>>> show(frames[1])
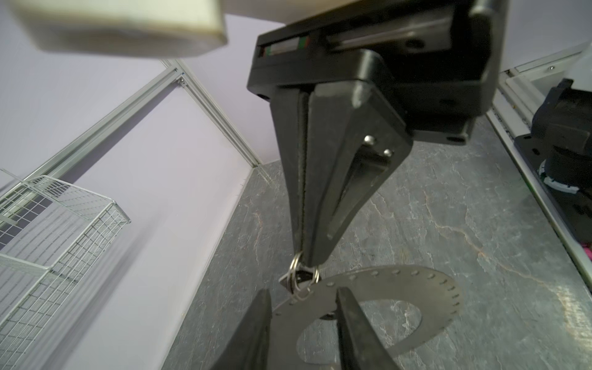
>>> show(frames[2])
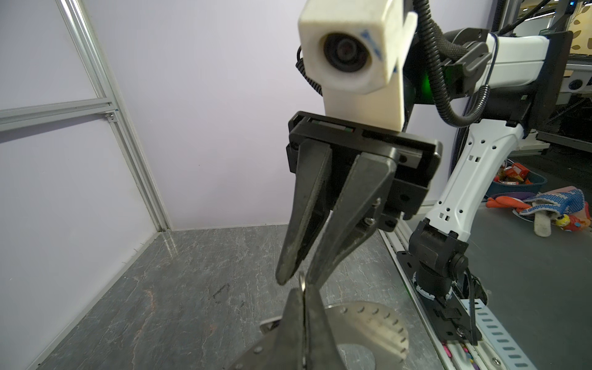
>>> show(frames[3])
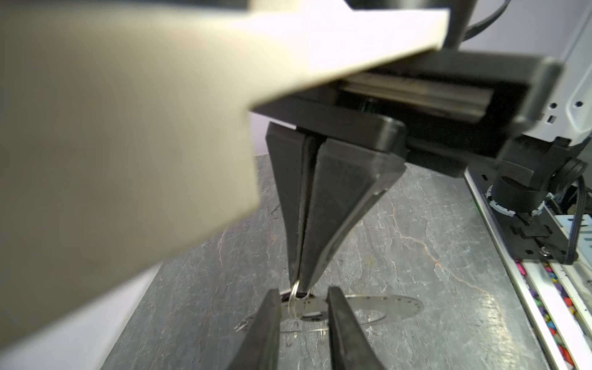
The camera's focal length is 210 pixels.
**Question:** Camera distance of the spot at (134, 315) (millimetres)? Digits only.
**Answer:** 465

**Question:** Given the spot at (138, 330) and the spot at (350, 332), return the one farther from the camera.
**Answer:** spot at (138, 330)

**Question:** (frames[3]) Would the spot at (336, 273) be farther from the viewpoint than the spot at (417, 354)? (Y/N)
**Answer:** Y

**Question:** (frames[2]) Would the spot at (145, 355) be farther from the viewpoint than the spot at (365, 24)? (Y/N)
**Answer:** Y

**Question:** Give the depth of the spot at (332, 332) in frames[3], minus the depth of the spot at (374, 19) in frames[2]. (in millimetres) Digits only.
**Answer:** 21

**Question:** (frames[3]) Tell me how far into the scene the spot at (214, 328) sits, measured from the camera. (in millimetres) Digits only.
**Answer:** 389

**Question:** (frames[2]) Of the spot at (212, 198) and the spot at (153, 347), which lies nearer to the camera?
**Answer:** spot at (153, 347)

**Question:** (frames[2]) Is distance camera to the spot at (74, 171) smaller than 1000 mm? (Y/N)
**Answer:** Y

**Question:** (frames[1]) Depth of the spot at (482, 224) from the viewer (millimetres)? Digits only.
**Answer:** 333

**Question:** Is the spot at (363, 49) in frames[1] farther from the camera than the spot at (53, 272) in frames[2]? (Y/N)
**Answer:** N

